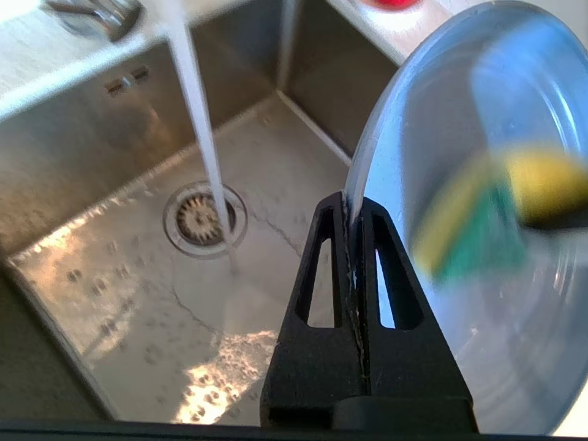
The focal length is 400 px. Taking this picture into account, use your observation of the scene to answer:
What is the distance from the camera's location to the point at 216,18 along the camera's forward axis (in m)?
0.460

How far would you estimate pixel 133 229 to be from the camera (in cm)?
56.6

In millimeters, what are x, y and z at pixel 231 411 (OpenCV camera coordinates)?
(-76, 234, 489)

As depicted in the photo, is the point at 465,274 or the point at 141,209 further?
the point at 141,209

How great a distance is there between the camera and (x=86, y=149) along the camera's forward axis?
0.469 m

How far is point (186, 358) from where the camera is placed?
508mm

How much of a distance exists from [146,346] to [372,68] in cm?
44.5

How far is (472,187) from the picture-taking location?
18.2cm

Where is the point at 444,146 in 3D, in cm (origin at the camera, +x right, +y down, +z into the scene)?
(6.5, -3.2, 17.1)

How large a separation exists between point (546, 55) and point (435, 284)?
4.41 inches

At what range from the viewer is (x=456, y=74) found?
0.161 m

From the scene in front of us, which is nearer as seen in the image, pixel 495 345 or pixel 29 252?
pixel 495 345

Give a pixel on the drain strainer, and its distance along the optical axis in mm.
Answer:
(204,217), 591 mm

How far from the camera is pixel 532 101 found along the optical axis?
183 mm

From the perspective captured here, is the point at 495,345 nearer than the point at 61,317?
Yes

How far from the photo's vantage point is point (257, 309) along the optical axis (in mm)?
546

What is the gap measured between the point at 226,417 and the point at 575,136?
46.4 centimetres

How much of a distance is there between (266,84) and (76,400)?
1.576 feet
